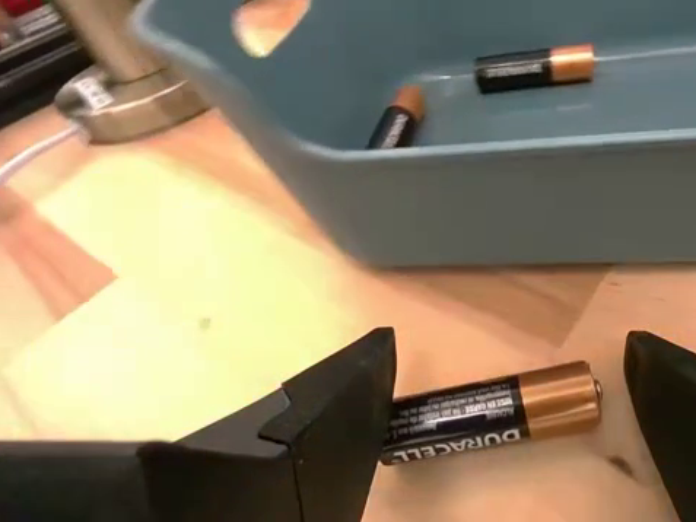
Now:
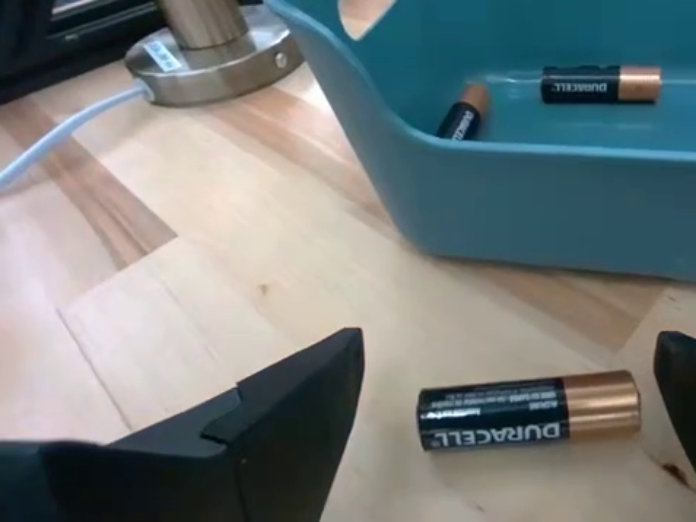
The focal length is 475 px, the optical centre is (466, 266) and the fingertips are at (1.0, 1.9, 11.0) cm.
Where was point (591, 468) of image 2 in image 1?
[543, 471]
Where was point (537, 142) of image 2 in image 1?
[471, 140]
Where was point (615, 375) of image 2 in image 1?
[571, 367]
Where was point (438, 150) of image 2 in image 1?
[357, 165]
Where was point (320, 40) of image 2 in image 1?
[195, 69]
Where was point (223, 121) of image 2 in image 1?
[164, 153]
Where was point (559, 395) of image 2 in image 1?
[514, 395]
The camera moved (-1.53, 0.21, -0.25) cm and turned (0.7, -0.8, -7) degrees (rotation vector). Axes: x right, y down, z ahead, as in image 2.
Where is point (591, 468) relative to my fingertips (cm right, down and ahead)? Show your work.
Match in image 1: (543, 471)
Lens distortion: small
With the camera's turn undone = (543, 471) rotated by (-0.7, 0.8, 7) degrees = (524, 487)
Parallax in x = 524 - 591 = -67 px
Pixels from centre = 524 - 466 = 58 px
Depth = (focal length × move right - pixels from centre × move ahead) / parallax = (475 × (-1.53) - 58 × (-0.25)) / (-67) = (-726.75 - (-14.5)) / (-67) = -712.25 / (-67) = 10.6 cm
Right of the camera = (x - centre x) × depth / focal length = (591 - 466) × 10.6 / 475 = 2.8 cm
Down from the camera = (y - centre y) × depth / focal length = (468 - 266) × 10.6 / 475 = 4.5 cm
Offset = (right, down, depth) - fingertips = (2.8, 4.5, 10.6) - (1.0, 1.9, 11.0) = (1.8, 2.6, -0.4) cm
Between the fingers? no
